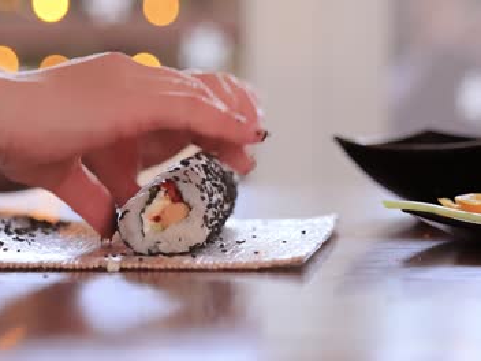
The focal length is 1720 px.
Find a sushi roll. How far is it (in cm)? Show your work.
Location: (179, 208)
Edge pixels: (125, 242), (234, 174)
Size in the image = √((234 - 125)² + (242 - 174)²) = 128 px
Actual size ≈ 7.5 cm
Distance = focal length · actual size / size in the image = 1720 · 7.5 / 128 = 100.8 cm
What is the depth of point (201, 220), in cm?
100.0
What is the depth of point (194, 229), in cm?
99.5
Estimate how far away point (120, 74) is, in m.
1.007
